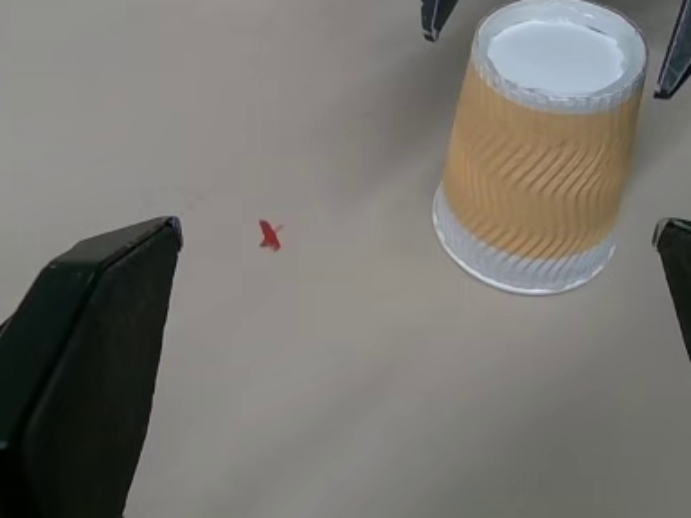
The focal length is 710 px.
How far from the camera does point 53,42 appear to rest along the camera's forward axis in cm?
35.5

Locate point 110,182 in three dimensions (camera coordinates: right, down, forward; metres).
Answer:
(-0.099, -0.032, 0.297)

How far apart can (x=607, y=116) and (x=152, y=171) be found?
18.6cm

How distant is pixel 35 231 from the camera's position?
0.930 ft

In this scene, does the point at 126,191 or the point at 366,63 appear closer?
the point at 126,191

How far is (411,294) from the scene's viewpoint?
257 millimetres

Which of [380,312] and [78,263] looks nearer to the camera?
[78,263]

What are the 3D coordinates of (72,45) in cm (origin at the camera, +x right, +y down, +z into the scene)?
(-13.9, -10.9, 35.3)

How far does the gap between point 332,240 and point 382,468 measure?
90mm

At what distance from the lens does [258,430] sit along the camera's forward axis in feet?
0.755

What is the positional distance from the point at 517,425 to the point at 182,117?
0.196 meters

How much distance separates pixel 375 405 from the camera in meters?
0.233

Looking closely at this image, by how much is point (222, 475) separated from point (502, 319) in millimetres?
106

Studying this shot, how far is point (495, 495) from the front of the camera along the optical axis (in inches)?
8.40

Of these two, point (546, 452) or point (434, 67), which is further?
point (434, 67)

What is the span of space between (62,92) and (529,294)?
23.5 centimetres

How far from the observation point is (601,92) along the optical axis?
19.9 centimetres

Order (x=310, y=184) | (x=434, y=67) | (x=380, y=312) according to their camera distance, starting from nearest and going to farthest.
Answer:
(x=380, y=312) → (x=310, y=184) → (x=434, y=67)

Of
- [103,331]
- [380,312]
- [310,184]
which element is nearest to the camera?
[103,331]

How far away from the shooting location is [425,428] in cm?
22.7

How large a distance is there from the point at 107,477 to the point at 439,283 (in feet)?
0.633

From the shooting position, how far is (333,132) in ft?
1.007

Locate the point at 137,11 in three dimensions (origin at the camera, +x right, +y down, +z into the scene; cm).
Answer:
(-11.1, -13.2, 36.8)
